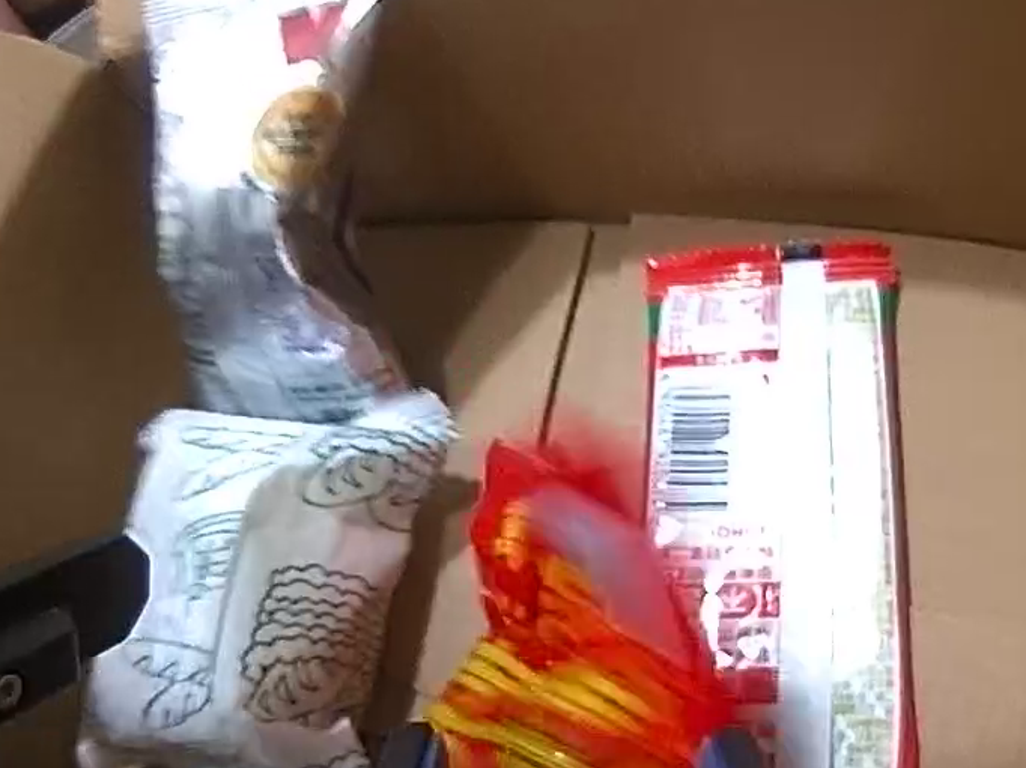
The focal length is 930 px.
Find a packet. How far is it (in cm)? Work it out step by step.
Location: (578, 716)
Edges: (431, 706), (721, 726)
Span in pixels = sqrt((721 - 431)**2 + (726 - 706)**2) = 291 px
Physical span ~ 4.6 cm
Depth = focal length * physical span / span in pixels = 930 * 4.6 / 291 = 14.7 cm
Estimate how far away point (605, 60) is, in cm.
17.5
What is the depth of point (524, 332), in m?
0.224
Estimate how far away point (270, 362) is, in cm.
19.2
